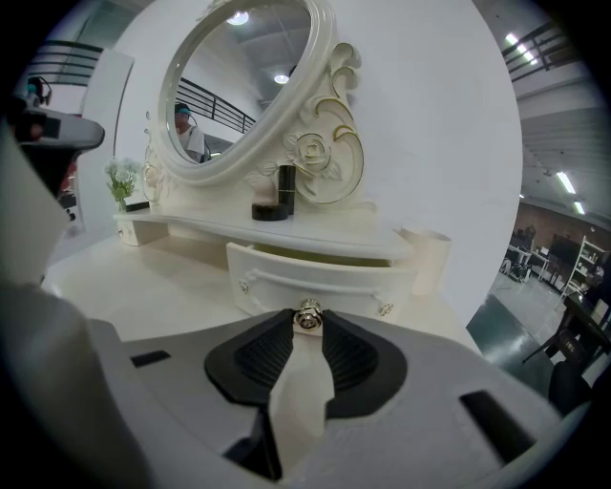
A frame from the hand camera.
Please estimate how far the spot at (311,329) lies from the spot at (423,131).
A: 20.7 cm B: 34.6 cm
B: 34.6 cm
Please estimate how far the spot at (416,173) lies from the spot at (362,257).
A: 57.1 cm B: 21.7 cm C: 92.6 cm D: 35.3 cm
B: 21.7 cm
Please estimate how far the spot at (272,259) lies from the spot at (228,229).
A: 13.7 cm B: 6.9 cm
B: 6.9 cm
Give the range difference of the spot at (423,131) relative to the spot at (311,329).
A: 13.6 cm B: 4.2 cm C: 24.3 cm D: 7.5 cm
D: 7.5 cm
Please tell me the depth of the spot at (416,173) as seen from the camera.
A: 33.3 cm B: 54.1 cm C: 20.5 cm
C: 20.5 cm
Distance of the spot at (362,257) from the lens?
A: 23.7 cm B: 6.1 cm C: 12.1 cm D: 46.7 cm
C: 12.1 cm
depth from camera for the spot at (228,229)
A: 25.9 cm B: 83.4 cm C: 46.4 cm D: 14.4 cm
D: 14.4 cm
